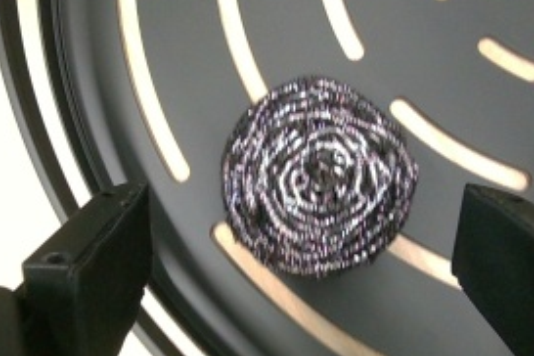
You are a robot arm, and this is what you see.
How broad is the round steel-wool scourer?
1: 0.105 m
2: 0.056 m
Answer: 2: 0.056 m
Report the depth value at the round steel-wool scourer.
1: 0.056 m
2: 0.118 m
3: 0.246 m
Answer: 2: 0.118 m
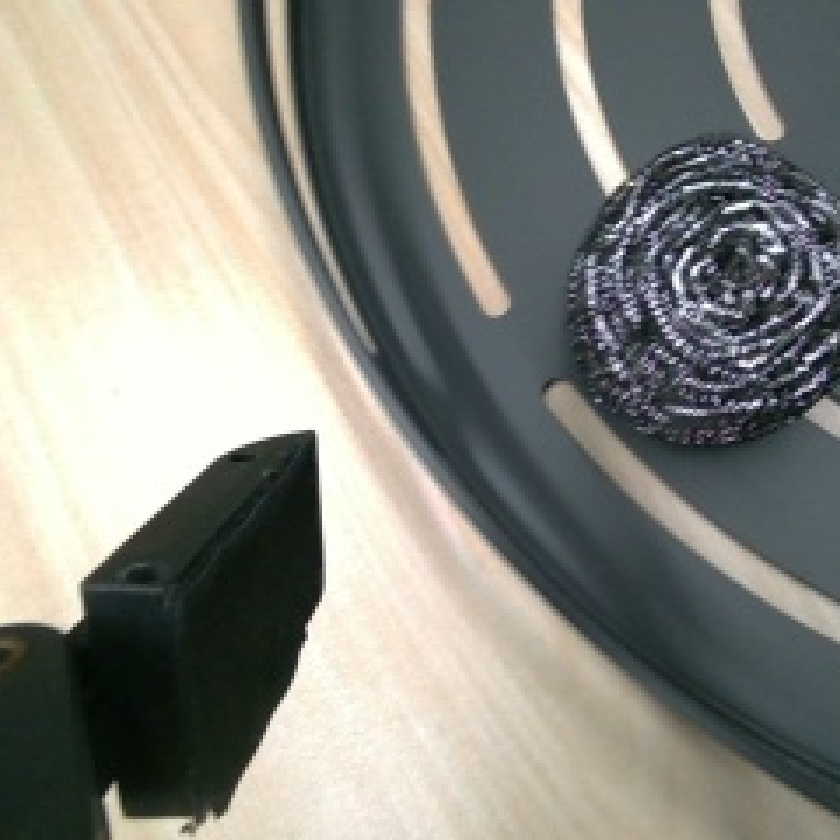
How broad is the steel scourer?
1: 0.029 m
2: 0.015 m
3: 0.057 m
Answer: 3: 0.057 m
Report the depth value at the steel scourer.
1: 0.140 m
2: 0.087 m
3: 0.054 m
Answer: 1: 0.140 m
